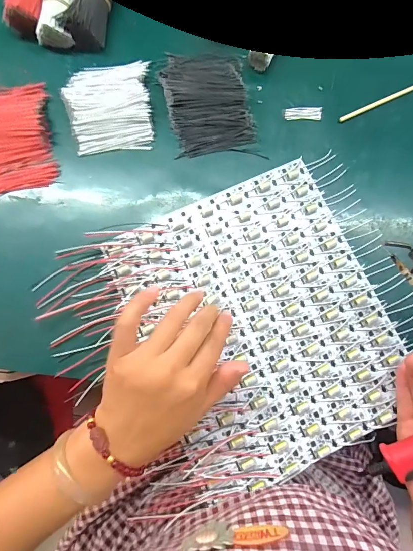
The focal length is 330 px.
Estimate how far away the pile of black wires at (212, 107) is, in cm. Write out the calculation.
Edge pixels: (167, 55), (266, 158)
Actual size ≈ 16.5 cm
Apparent size = √((266 - 167)² + (158 - 55)²) = 143 px
Distance from the camera = focal length · actual size / apparent size = 330 · 16.5 / 143 = 38.1 cm
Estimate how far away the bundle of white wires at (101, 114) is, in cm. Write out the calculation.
Edge pixels: (108, 66), (108, 152)
Actual size ≈ 9.7 cm
Apparent size = 152 - 66 = 86 px
Distance from the camera = focal length · actual size / apparent size = 330 · 9.7 / 86 = 37.2 cm
